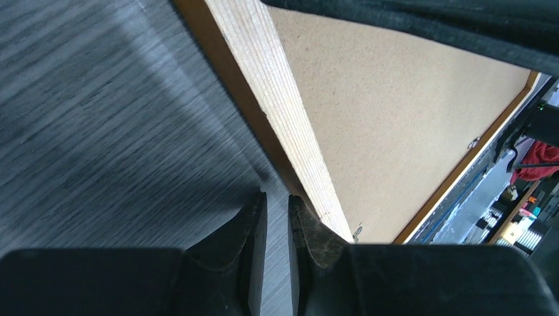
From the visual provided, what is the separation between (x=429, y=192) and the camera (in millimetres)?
344

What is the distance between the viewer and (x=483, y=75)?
0.27 meters

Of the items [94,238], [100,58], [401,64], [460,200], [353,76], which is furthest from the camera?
[460,200]

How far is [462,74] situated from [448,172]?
0.15 metres

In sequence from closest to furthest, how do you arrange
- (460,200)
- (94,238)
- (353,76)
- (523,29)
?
(523,29) < (94,238) < (353,76) < (460,200)

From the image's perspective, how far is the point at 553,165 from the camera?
677 mm

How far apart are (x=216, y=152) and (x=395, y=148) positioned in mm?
154

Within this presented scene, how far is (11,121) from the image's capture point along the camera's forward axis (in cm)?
7.1

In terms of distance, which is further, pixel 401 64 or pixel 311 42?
pixel 401 64

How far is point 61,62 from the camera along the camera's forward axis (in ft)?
0.24

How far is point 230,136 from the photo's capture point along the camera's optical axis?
0.12 metres

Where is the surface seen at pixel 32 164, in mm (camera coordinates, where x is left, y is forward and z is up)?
(63, 78, -2)

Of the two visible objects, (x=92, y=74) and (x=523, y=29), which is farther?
(x=92, y=74)

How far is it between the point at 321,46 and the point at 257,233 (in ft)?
0.25

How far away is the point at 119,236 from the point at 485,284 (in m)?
0.11

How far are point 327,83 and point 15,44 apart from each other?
107 millimetres

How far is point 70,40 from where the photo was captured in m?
0.07

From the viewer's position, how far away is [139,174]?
100 millimetres

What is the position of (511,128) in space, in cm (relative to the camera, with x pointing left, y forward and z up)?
(-37.8, 49.5, 4.8)

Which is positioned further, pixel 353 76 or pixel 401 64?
pixel 401 64

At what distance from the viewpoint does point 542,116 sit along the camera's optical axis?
0.52 meters

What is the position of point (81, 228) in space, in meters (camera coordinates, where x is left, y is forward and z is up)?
(0.062, 0.096, -0.022)
